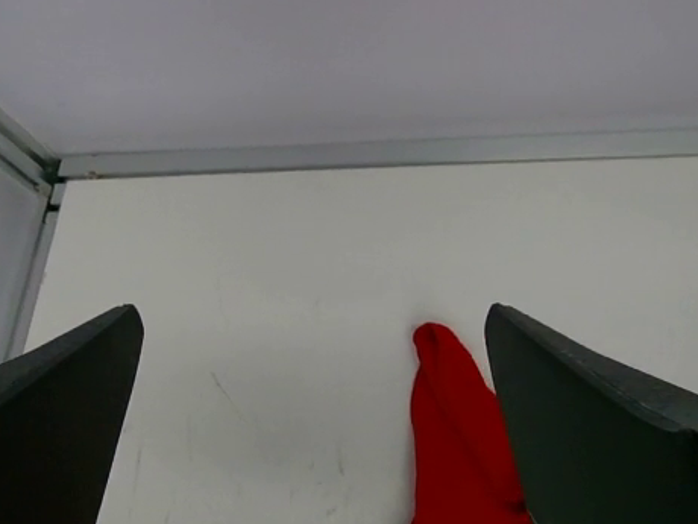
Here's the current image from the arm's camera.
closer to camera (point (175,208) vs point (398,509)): point (398,509)
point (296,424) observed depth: 0.410 m
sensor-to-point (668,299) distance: 0.404 m
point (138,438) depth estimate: 0.424 m
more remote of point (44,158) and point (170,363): point (44,158)
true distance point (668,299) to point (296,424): 0.262 m
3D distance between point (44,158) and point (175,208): 0.146 m
